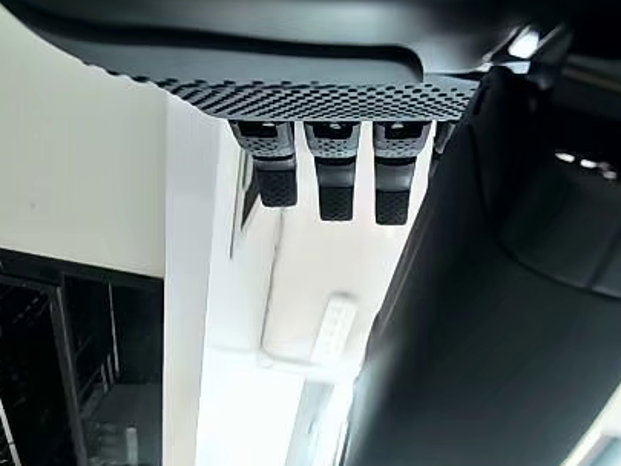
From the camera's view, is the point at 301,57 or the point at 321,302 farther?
the point at 321,302

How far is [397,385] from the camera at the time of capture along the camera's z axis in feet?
0.26

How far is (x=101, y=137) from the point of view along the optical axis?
1.394ft

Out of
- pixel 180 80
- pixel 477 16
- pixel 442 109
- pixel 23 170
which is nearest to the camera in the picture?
pixel 477 16

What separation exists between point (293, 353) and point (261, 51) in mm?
1298

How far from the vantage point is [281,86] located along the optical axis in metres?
0.08

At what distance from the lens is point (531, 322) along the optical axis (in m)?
0.06

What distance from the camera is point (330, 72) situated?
67mm

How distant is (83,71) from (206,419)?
0.44 meters

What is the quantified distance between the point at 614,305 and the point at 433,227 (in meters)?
0.03

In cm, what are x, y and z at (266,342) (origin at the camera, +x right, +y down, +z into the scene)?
(-11.3, 29.6, 129.5)

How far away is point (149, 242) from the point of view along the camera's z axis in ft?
1.58

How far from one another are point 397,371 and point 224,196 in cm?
36.3

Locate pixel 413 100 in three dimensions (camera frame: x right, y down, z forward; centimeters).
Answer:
(2.1, -2.7, 9.3)

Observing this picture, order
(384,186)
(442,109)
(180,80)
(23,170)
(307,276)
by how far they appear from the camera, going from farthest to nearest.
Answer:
(307,276), (23,170), (384,186), (442,109), (180,80)

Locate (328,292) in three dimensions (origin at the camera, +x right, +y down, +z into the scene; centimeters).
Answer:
(5.0, 14.9, 117.2)

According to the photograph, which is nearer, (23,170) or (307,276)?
(23,170)

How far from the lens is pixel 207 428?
65.9cm

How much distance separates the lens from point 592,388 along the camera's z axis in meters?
0.07

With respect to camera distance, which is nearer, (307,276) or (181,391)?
(181,391)

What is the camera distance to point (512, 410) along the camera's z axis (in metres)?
0.07

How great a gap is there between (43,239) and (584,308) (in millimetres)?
530

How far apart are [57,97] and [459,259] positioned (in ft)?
1.42
